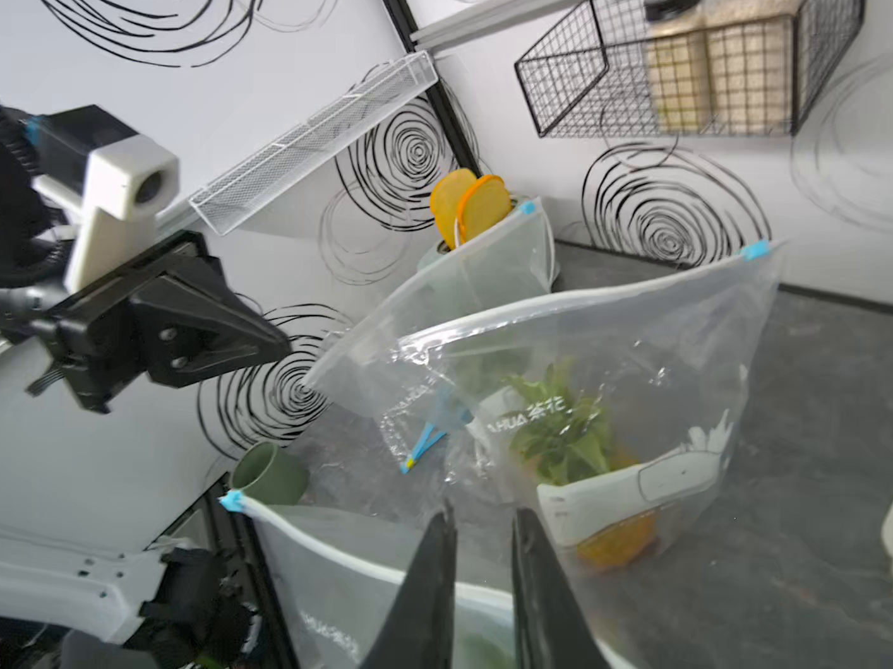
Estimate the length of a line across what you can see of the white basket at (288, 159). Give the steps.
Real span ≈ 44.3 cm
Edges: (203, 218), (432, 64)
Span in pixels = √((432 − 203)² + (218 − 64)²) = 276 px
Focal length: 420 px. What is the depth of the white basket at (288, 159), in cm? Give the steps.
Distance from the camera = focal length × real span / span in pixels = 420 × 44.3 / 276 = 67.4 cm
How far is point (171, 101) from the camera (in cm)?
62.3
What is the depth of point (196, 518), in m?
0.723
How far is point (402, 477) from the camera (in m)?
0.610
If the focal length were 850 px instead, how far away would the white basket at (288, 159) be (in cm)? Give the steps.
Distance from the camera = focal length × real span / span in pixels = 850 × 44.3 / 276 = 136.4 cm
